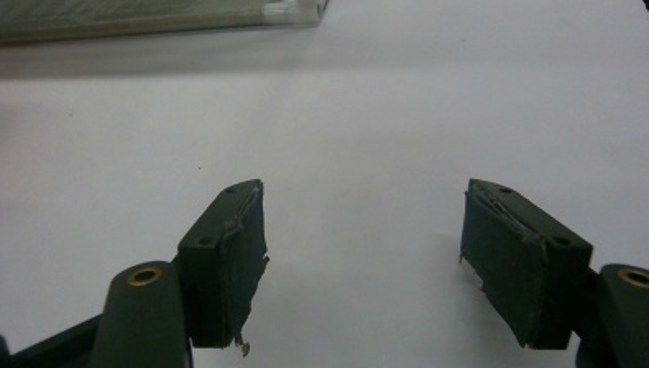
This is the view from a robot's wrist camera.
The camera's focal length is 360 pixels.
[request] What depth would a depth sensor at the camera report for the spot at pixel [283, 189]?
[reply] 14.7 centimetres.
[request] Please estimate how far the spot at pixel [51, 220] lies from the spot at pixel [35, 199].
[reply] 2.2 centimetres.
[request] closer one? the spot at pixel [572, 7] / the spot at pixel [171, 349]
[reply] The spot at pixel [171, 349].
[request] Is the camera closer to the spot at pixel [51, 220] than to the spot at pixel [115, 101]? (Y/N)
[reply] Y.
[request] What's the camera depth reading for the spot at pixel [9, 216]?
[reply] 17.5 centimetres.
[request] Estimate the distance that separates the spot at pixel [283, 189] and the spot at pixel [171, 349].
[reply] 9.9 centimetres.
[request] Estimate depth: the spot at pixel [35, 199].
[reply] 17.8 centimetres.
